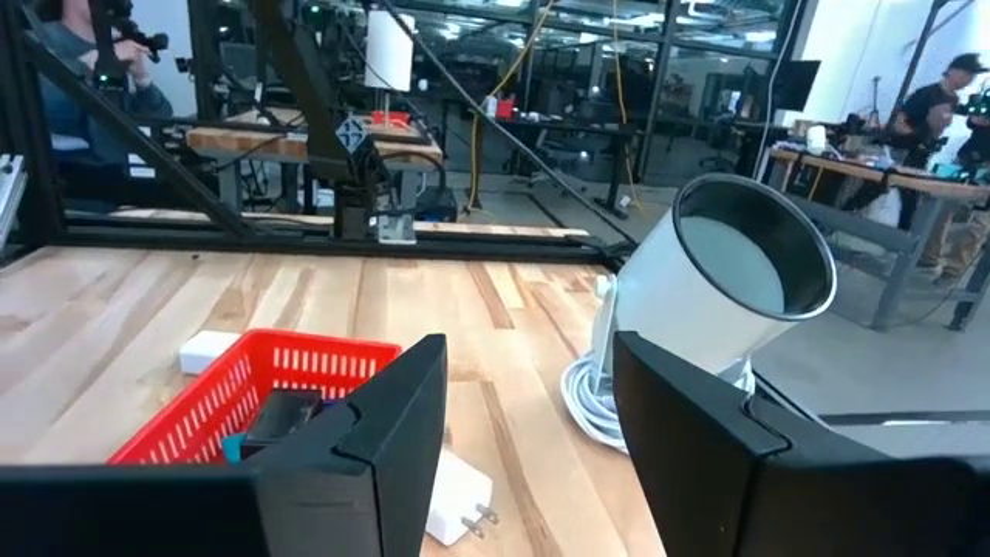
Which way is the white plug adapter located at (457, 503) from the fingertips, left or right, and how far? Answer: 3.1 centimeters to the left, more or less.
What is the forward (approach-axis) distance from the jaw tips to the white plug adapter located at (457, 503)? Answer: Around 12.0 centimeters forward.
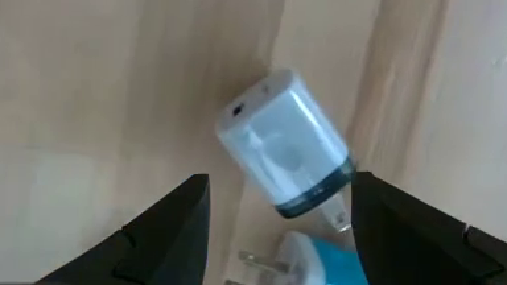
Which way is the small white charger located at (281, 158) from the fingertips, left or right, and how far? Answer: 0.1 centimeters to the left, more or less.
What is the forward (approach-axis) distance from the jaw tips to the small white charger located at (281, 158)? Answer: Around 1.6 centimeters forward.
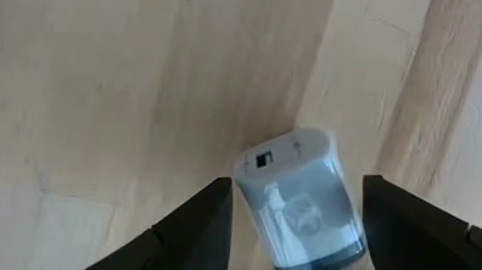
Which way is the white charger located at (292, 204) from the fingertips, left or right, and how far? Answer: 0.4 centimeters to the left, more or less.
